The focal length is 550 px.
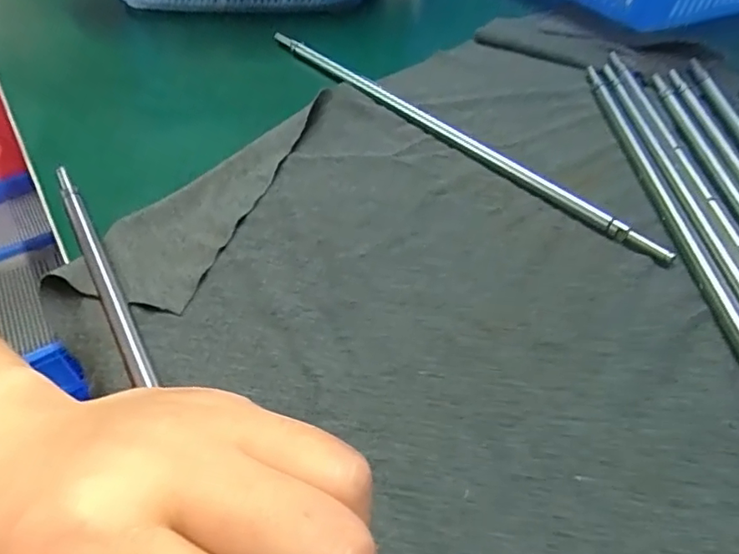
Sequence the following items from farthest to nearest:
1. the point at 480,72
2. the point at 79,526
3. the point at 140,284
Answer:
the point at 480,72 > the point at 140,284 > the point at 79,526

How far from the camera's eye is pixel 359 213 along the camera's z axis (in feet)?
0.800

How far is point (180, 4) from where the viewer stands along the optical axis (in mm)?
400

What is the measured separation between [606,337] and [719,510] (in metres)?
0.062

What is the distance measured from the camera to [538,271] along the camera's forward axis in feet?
0.700

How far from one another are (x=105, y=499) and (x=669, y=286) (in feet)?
0.640

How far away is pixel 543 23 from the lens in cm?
38.1

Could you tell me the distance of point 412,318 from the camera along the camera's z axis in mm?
200

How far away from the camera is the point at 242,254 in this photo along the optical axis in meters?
0.226

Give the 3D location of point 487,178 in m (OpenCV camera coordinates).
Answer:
(0.056, -0.046, 0.258)

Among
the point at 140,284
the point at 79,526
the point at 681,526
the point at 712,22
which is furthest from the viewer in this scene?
the point at 712,22

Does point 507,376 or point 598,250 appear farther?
point 598,250

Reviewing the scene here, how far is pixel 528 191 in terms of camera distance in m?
0.249

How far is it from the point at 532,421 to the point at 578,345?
3.6cm

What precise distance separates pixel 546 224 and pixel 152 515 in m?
0.189

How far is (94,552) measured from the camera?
0.093m

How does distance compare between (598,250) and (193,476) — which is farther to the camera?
(598,250)

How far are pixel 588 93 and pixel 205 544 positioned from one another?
11.77 inches

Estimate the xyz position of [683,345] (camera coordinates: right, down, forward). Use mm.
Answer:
(107, 23, 184)

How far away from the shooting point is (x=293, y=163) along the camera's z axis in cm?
26.9

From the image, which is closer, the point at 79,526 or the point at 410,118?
the point at 79,526

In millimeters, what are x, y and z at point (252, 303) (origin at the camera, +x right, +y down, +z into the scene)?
(-44, 10, 206)

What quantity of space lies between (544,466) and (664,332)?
69mm
